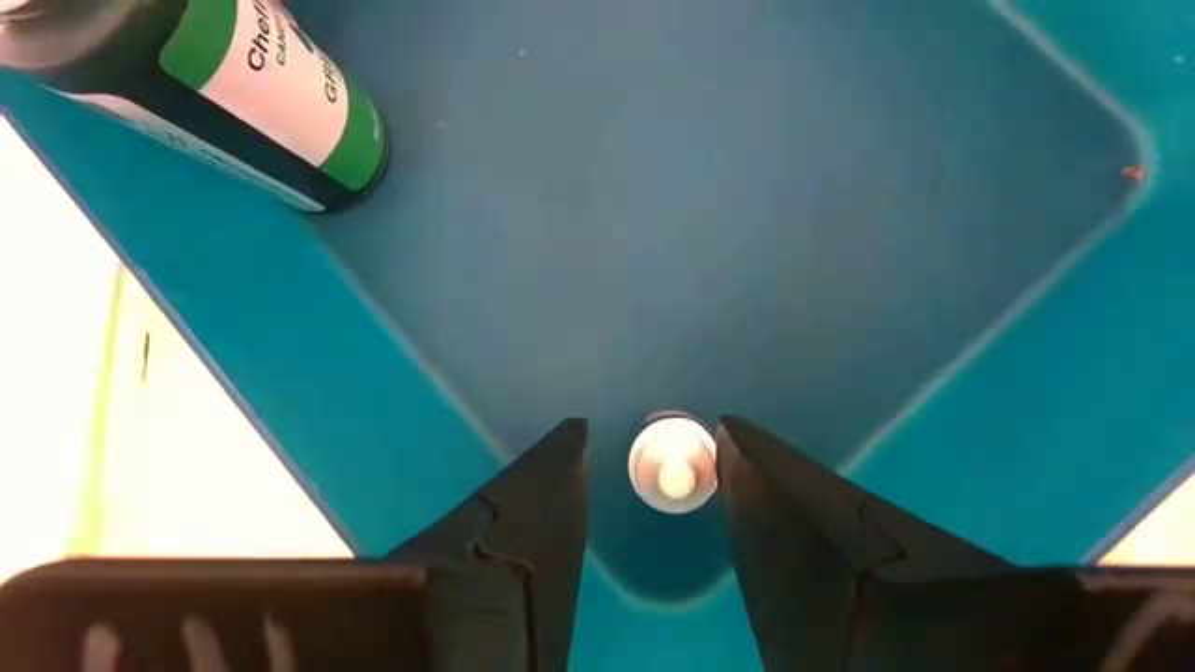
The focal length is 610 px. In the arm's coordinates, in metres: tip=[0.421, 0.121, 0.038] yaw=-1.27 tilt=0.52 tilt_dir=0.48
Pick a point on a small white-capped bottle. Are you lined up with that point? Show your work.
Small white-capped bottle: pixel (671, 463)
Spot straight below the gripper: (657, 447)
Gap right in the image ~ 0.002 m
Gap up in the image ~ -0.003 m
Image right, in the arm's axes = (cos(yaw), sin(yaw)) = (cos(-1.27), sin(-1.27)) = (0.296, -0.955)
Image up, in the arm's axes = (-sin(yaw), cos(yaw)) = (0.955, 0.296)
Move = gap right * image right + gap up * image up = 0.002 * (0.296, -0.955) + (-0.003) * (0.955, 0.296) = (-0.002, -0.003) m
Goal = tip + move = (0.421, 0.121) + (-0.002, -0.003) = (0.419, 0.118) m
Length of the move = sqrt((-0.002)**2 + (-0.003)**2) = 0.004 m
Lined up (within 0.02 m)? 0.004 < 0.02, so yes
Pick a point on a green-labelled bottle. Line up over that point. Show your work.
Green-labelled bottle: pixel (226, 84)
Spot straight below the gripper: (657, 447)
Gap right in the image ~ -0.072 m
Gap up in the image ~ 0.061 m
Image right, in the arm's axes = (cos(yaw), sin(yaw)) = (cos(-1.27), sin(-1.27)) = (0.296, -0.955)
Image up, in the arm's axes = (-sin(yaw), cos(yaw)) = (0.955, 0.296)
Move = gap right * image right + gap up * image up = -0.072 * (0.296, -0.955) + 0.061 * (0.955, 0.296) = (0.037, 0.087) m
Goal = tip + move = (0.421, 0.121) + (0.037, 0.087) = (0.458, 0.208) m
Length of the move = sqrt(0.037**2 + 0.087**2) = 0.095 m
Lined up already (within 0.02 m)? 0.095 >= 0.02, so no
